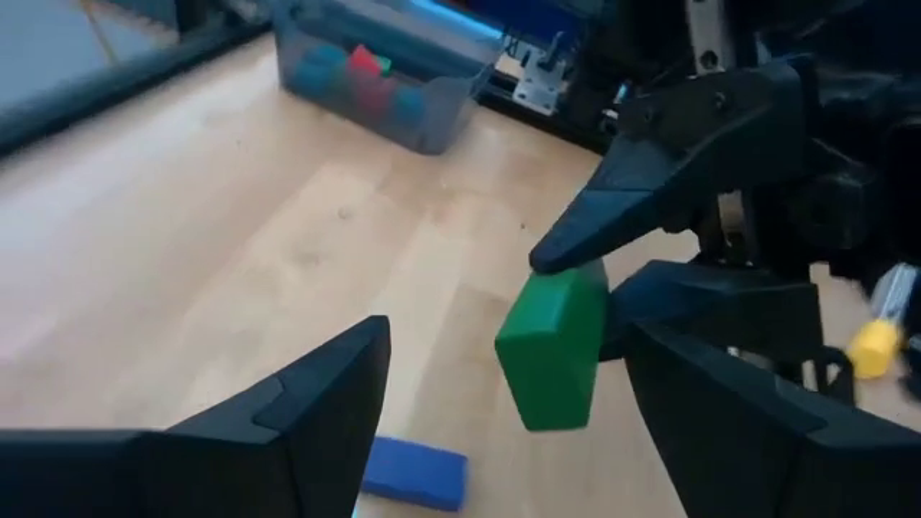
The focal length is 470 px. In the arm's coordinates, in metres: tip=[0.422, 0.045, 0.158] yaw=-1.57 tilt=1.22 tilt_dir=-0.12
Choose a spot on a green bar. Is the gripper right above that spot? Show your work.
Green bar: pixel (551, 350)
Where the gripper would land: (507, 345)
Offset right in the picture ≈ 0.007 m
Offset up in the picture ≈ -0.006 m
Picture right, in the arm's axes = (cos(yaw), sin(yaw)) = (cos(-1.57), sin(-1.57)) = (0.001, -1.000)
Picture up, in the arm's axes = (-sin(yaw), cos(yaw)) = (1.000, 0.001)
Move = offset right × picture right + offset up × picture up = 0.007 × (0.001, -1.000) + (-0.006) × (1.000, 0.001) = (-0.006, -0.007) m
New position = tip + move = (0.422, 0.045) + (-0.006, -0.007) = (0.416, 0.038) m
Distance to move = √((-0.006)² + (-0.007)²) = 0.009 m
Lined up (within 0.02 m)? 0.009 < 0.02, so yes
